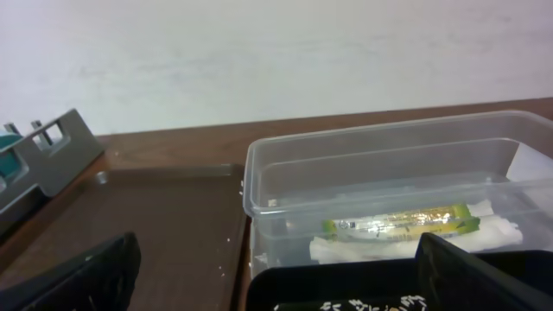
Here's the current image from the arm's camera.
### how far is the spot at pixel [518, 67] from the spot at pixel [536, 89] in real life
Answer in cm.
approx. 6.8 cm

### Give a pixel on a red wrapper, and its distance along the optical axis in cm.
red wrapper not found

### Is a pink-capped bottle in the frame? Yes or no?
no

### distance from camera to the spot at pixel [167, 34]? Answer in cm.
approx. 53.4 cm

### Locate any tub with one point.
[390, 173]

